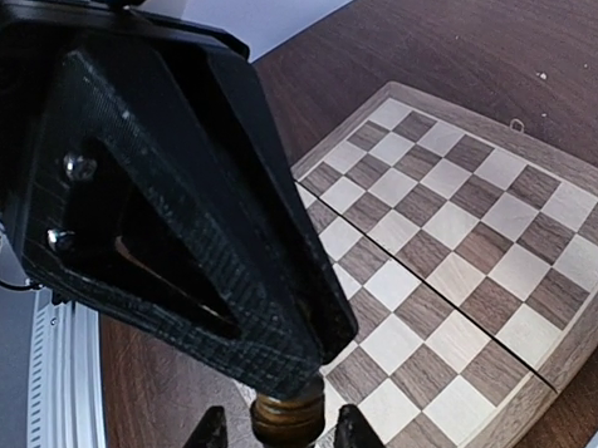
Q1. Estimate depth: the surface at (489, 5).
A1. 44.9cm

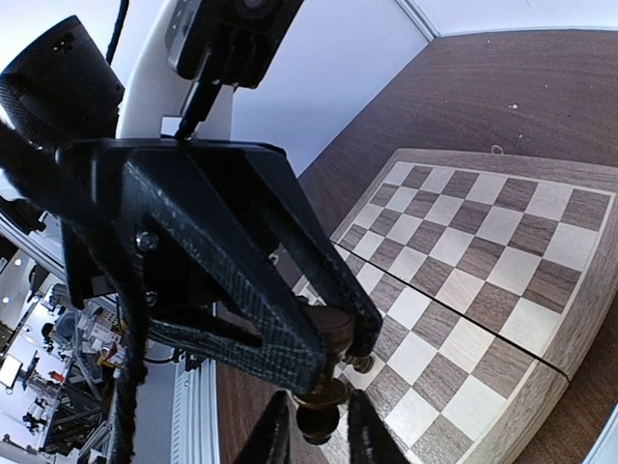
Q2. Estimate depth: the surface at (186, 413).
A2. 42.3cm

